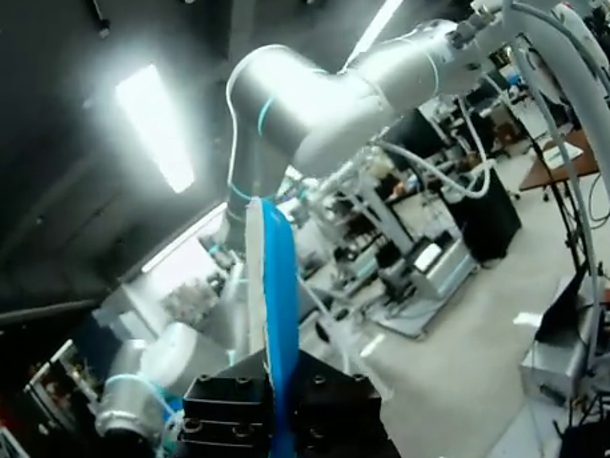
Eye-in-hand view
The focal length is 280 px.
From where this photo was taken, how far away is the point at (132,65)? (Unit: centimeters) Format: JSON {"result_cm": 198}
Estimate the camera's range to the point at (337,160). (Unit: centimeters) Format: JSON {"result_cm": 34}
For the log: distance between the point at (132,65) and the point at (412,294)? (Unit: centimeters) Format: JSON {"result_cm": 323}
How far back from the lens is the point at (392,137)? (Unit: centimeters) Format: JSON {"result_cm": 202}
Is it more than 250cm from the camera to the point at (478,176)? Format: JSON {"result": false}
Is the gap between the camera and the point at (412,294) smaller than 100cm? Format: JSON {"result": false}
